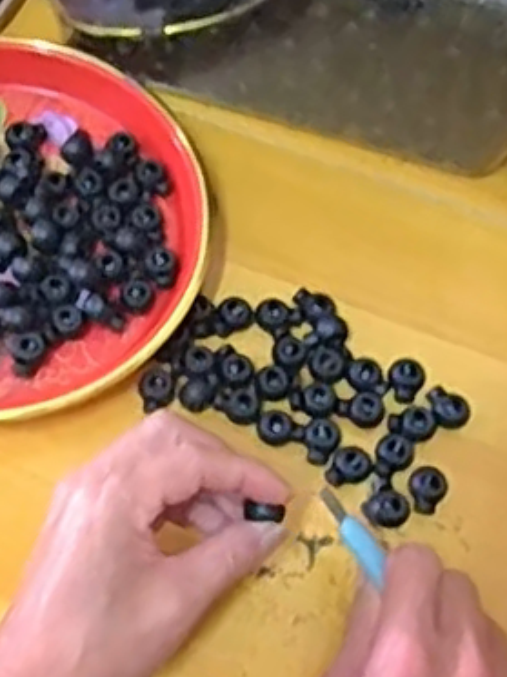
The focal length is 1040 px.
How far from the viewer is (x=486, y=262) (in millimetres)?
556

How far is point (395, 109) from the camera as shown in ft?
1.768

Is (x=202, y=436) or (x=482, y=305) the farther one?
(x=482, y=305)

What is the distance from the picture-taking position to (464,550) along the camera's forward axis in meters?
0.488

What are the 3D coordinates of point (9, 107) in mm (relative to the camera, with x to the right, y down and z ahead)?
(-132, -125, 551)

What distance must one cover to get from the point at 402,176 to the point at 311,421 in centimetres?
15.7

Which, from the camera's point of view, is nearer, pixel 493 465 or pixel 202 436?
pixel 202 436

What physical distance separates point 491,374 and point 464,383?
0.054ft

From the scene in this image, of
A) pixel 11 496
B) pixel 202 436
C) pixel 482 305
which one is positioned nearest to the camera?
pixel 202 436

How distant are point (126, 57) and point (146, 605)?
30.1 cm

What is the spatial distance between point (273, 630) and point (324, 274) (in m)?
0.182

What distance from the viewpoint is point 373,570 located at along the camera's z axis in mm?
438

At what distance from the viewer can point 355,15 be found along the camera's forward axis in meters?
0.476

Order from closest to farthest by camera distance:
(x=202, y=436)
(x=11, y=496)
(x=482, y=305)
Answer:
1. (x=202, y=436)
2. (x=11, y=496)
3. (x=482, y=305)

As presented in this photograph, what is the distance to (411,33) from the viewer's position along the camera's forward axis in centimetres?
48.1

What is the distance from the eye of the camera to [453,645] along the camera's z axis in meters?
0.406

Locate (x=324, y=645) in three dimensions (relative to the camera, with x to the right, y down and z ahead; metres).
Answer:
(0.030, 0.134, 0.460)

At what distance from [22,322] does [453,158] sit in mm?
246

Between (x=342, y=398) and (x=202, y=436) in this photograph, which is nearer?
(x=202, y=436)

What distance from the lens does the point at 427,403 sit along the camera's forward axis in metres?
0.506

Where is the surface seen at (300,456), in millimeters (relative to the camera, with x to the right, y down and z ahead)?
(21, 55, 492)

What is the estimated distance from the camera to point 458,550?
0.489 meters
